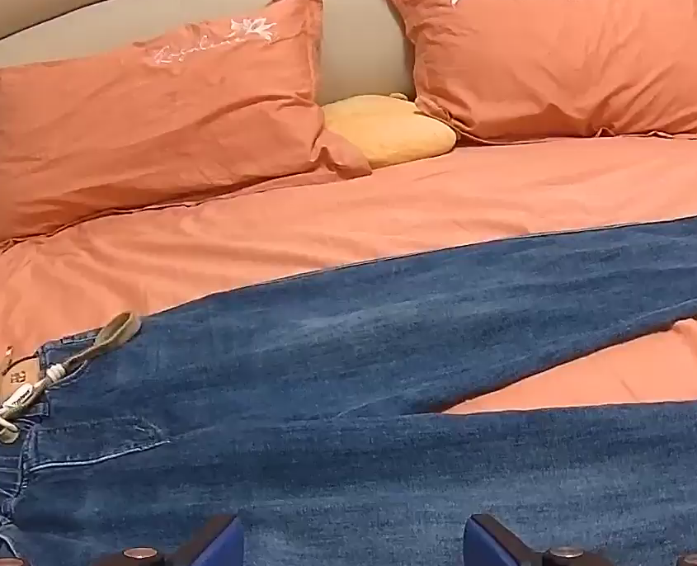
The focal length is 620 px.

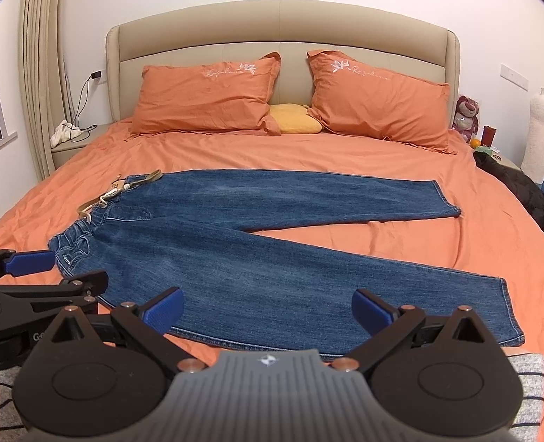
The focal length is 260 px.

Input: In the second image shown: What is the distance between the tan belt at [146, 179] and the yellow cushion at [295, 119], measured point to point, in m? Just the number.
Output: 0.645
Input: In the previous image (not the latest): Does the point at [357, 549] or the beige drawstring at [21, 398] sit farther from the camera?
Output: beige drawstring at [21, 398]
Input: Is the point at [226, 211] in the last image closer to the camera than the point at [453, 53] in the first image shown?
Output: yes
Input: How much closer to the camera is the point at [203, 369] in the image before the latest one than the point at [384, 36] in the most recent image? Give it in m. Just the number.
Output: 0.478
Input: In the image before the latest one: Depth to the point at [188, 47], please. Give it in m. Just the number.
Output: 0.905
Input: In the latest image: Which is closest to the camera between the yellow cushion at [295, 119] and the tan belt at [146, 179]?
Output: tan belt
